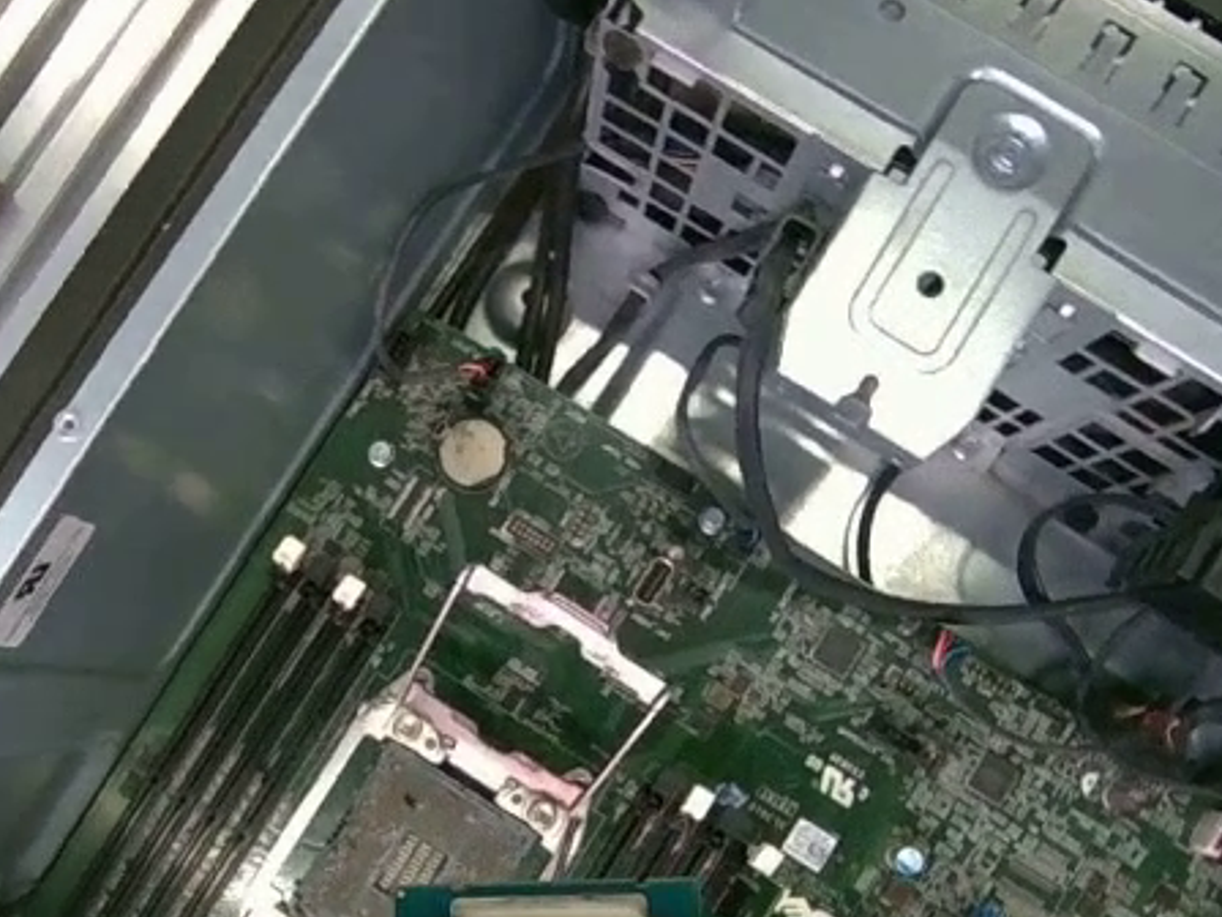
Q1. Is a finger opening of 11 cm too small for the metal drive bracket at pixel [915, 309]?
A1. No.

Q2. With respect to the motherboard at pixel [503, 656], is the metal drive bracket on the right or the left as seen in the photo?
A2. Right.

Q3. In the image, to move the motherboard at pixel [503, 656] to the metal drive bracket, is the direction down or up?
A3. Up.

